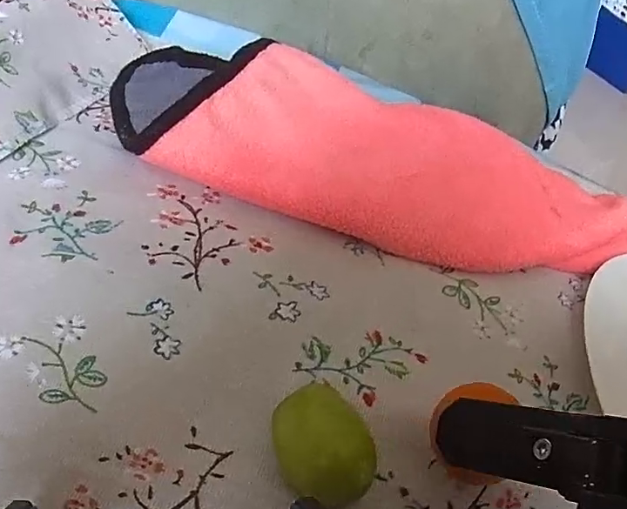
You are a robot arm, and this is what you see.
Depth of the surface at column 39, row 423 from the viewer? Roughly 172 mm.
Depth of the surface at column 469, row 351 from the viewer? Roughly 250 mm.
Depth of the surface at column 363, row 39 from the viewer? Roughly 417 mm.
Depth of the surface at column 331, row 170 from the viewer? Roughly 275 mm.
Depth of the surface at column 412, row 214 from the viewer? Roughly 277 mm.
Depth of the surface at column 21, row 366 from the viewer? Roughly 184 mm.
